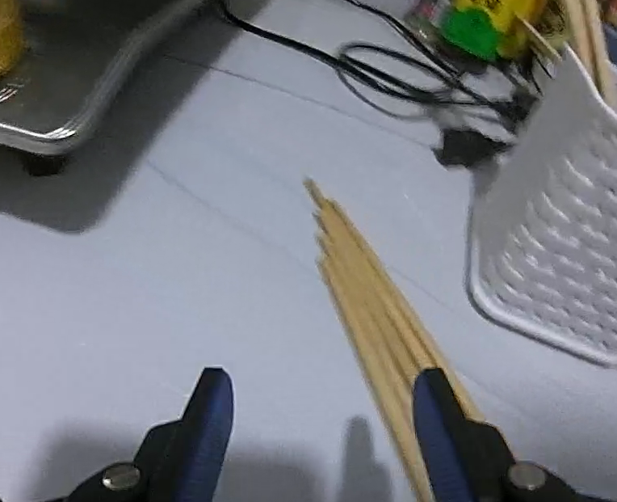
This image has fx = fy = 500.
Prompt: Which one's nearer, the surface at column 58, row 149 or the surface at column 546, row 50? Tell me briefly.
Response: The surface at column 58, row 149 is in front.

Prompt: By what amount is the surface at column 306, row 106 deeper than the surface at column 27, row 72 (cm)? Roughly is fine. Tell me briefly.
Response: 17 cm, approximately.

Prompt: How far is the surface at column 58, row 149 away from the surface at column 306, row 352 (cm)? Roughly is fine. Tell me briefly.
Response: Straight line: 12 cm.

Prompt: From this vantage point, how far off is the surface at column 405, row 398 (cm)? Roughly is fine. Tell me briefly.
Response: Somewhere near 18 cm.

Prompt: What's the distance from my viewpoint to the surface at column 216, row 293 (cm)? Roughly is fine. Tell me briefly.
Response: About 20 cm.

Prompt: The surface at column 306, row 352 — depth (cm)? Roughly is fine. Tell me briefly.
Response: 19 cm or so.

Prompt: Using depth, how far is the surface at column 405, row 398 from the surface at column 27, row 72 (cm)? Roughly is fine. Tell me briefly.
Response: They're about 19 cm apart.

